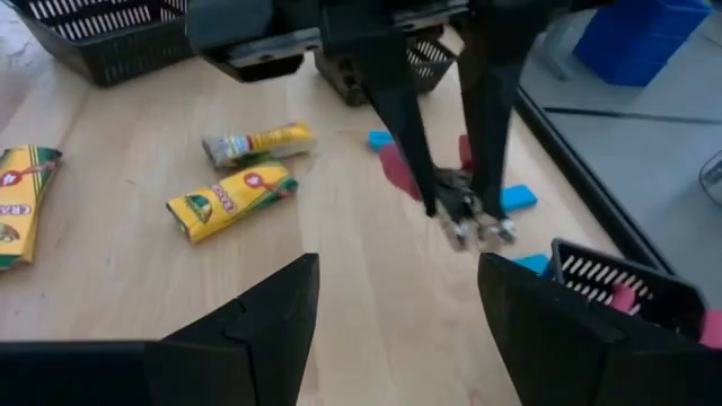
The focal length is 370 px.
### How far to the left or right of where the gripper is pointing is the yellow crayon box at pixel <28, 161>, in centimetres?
25.1 left

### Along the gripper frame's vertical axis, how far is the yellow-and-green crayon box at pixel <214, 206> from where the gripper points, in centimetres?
3.9 down

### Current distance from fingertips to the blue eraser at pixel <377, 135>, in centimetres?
28.3

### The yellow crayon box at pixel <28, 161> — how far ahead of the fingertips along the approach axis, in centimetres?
15.9

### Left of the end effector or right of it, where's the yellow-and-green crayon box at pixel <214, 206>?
left

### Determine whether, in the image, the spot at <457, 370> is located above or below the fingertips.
below

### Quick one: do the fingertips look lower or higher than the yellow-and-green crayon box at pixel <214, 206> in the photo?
lower

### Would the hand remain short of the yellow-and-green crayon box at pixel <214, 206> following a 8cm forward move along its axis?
yes

